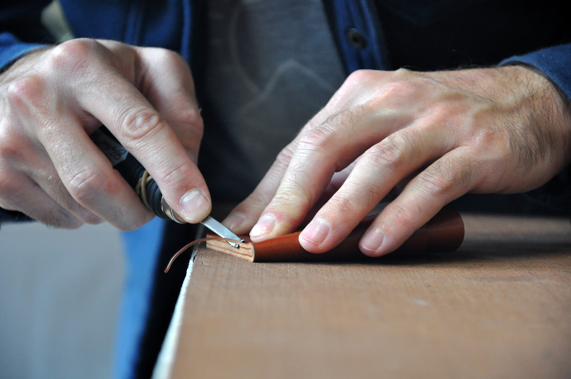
(1) Range to the metal blade? Use inches. Roughly is fine.
Solution: 11
(2) How long is it, the brown leather roll? Use inches. Roughly is fine.
Solution: 5
